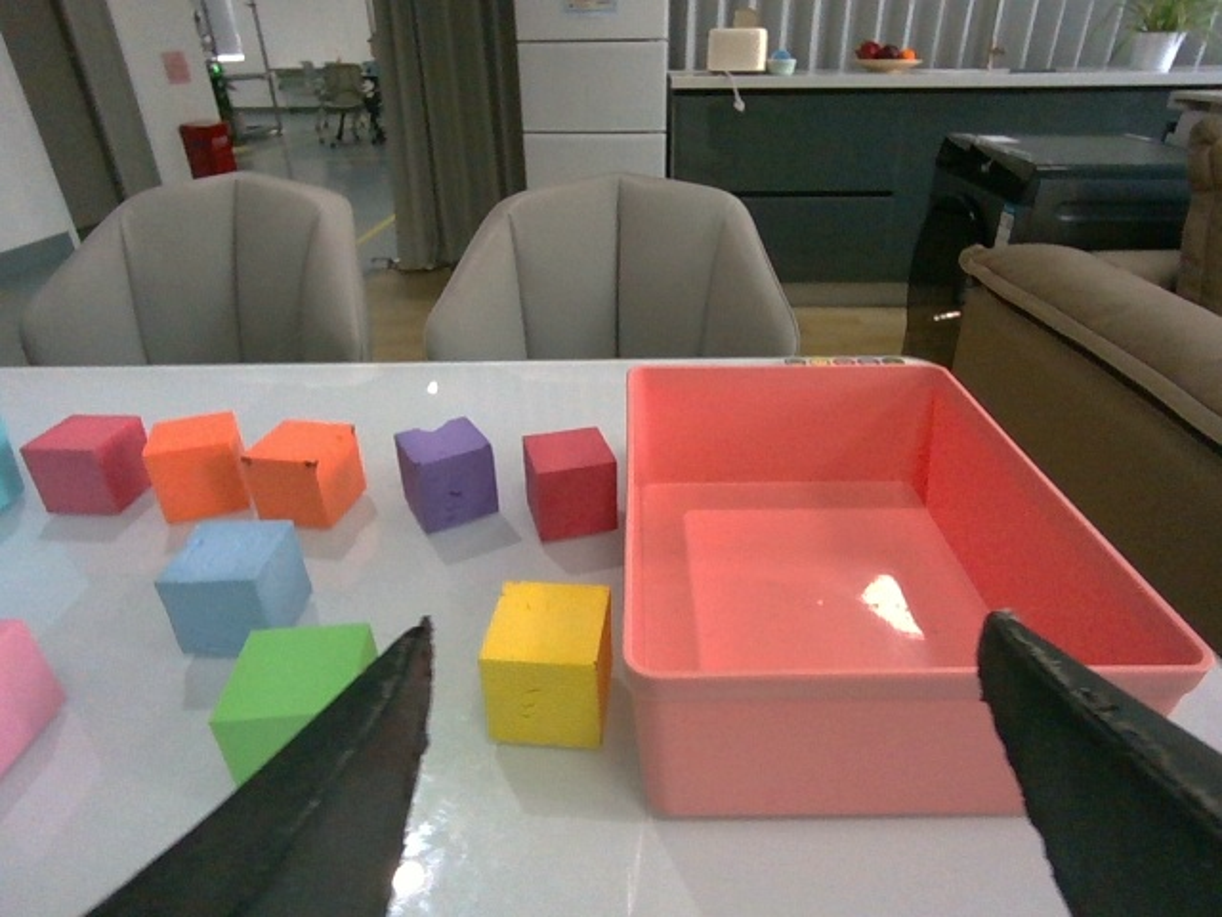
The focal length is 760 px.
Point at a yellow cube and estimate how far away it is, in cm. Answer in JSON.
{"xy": [545, 658], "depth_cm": 37.5}
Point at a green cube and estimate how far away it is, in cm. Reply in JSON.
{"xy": [291, 669], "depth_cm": 37.0}
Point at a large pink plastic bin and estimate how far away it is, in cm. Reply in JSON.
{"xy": [833, 520], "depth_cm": 58.8}
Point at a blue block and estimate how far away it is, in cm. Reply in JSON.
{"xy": [239, 581], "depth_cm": 43.6}
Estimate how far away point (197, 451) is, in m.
0.576
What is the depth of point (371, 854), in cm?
8.1
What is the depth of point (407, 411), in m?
0.778
